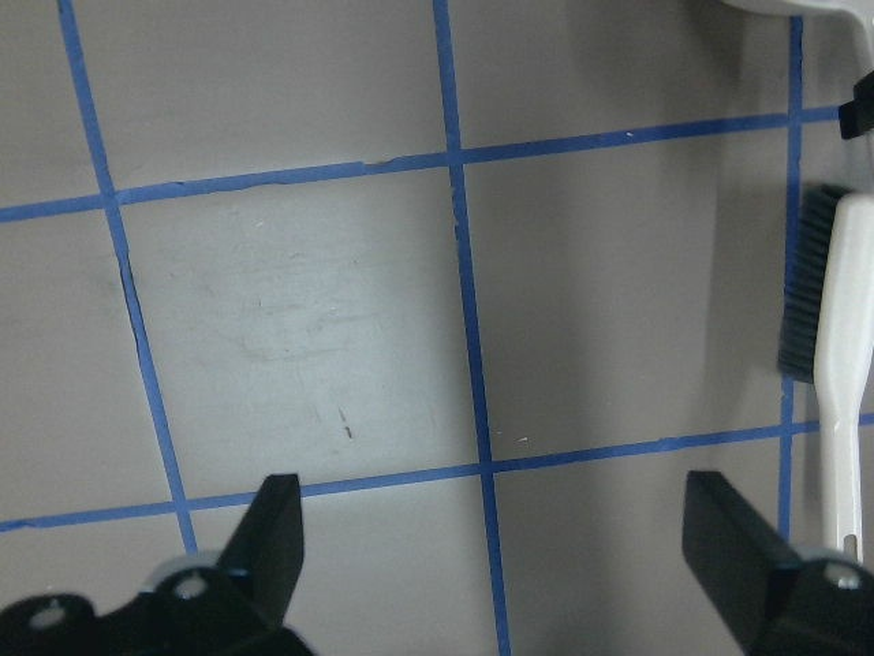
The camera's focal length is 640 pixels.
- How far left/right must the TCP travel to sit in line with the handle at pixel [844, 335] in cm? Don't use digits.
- Right twenty-five centimetres.
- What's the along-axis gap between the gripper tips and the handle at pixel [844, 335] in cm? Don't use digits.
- Twenty-eight centimetres.
